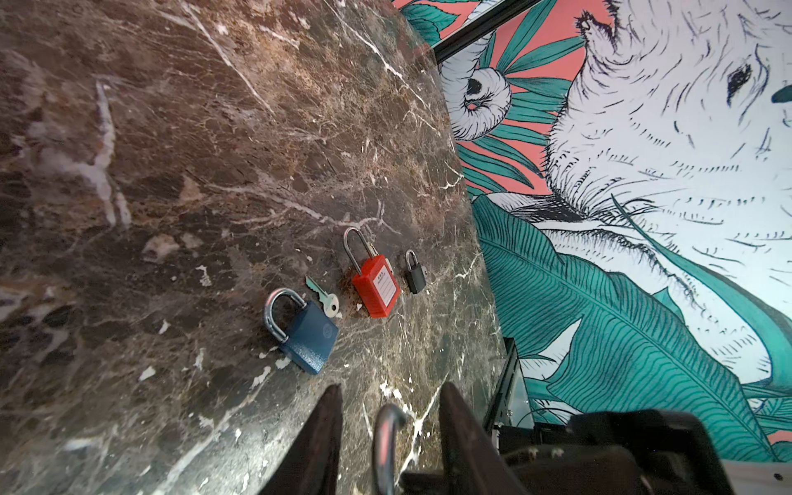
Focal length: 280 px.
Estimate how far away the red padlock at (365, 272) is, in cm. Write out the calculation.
True span ~ 4.0 cm
Edge pixels: (352, 280), (387, 262)
Span in the image = sqrt((387 - 352)**2 + (280 - 262)**2) = 39 px
Depth = focal length * true span / span in the image = 280 * 4.0 / 39 = 28.7 cm
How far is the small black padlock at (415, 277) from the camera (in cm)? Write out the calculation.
True span ~ 5.2 cm
Edge pixels: (413, 251), (417, 293)
Span in the image = sqrt((417 - 413)**2 + (293 - 251)**2) = 42 px
Depth = focal length * true span / span in the image = 280 * 5.2 / 42 = 34.7 cm
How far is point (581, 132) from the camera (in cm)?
60.4
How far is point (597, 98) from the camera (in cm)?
58.4
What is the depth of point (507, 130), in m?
0.682
